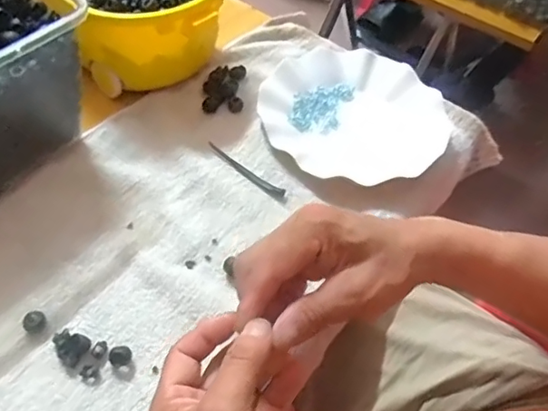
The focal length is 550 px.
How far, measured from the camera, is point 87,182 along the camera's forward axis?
495 mm

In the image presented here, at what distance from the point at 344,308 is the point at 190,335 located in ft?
0.32

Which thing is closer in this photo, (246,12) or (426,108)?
(426,108)

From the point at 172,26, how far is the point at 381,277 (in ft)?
1.00

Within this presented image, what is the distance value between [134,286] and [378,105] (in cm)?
30.4

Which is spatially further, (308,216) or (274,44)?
(274,44)

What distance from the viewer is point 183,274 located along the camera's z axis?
0.44 m

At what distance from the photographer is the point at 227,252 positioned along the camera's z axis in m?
0.45

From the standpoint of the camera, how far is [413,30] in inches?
56.76

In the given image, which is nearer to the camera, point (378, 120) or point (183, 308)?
point (183, 308)

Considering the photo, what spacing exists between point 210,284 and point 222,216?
6.9cm

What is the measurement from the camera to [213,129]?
0.55 meters

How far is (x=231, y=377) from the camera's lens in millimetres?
294

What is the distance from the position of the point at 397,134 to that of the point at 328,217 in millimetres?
222

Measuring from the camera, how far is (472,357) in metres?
0.47

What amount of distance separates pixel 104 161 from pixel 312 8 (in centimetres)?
132.9

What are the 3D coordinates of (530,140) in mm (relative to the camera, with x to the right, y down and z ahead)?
(582, -149, 1274)

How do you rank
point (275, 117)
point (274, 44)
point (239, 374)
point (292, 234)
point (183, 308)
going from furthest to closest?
point (274, 44), point (275, 117), point (183, 308), point (292, 234), point (239, 374)

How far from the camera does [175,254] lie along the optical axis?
0.45 m

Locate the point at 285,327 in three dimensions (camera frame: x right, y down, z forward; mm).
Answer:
(7, 73, 331)

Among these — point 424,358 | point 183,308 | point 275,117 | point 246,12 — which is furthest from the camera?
point 246,12

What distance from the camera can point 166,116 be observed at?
545 millimetres

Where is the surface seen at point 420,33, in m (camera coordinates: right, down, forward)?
(0.376, -0.443, 1.426)
